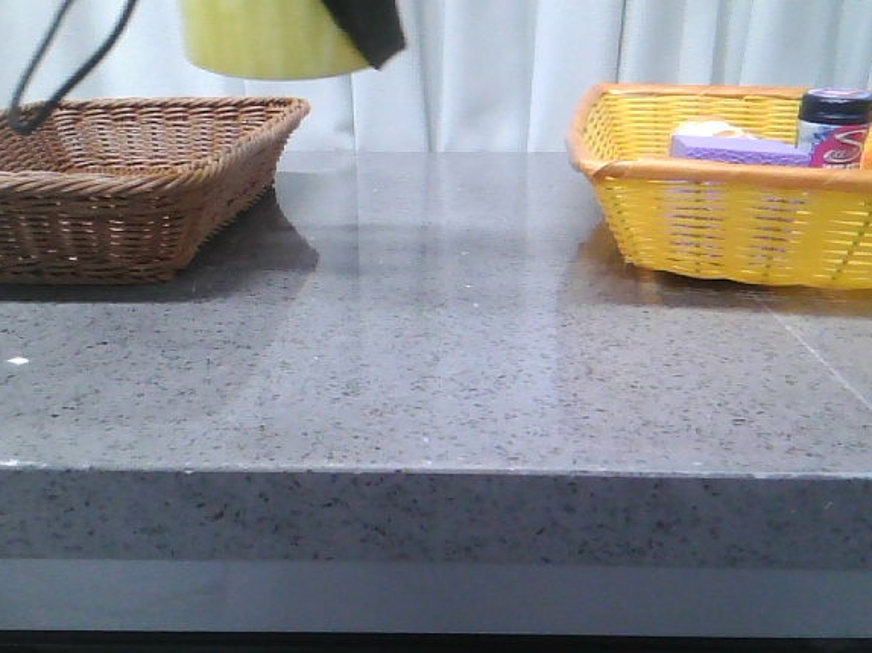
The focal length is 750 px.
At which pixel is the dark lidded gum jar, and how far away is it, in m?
(833, 126), 0.523 m
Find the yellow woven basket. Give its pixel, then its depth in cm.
(801, 227), 35.3 cm
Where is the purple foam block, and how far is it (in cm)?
(701, 149), 38.7 cm
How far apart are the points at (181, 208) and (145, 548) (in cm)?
18.8
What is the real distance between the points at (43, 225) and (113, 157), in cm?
32.7
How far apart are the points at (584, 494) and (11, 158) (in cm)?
54.7
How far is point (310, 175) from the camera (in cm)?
84.7
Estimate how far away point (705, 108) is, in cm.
67.8
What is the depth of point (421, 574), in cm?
29.1
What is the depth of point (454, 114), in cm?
81.6
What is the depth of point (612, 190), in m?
0.357
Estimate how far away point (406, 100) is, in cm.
81.1
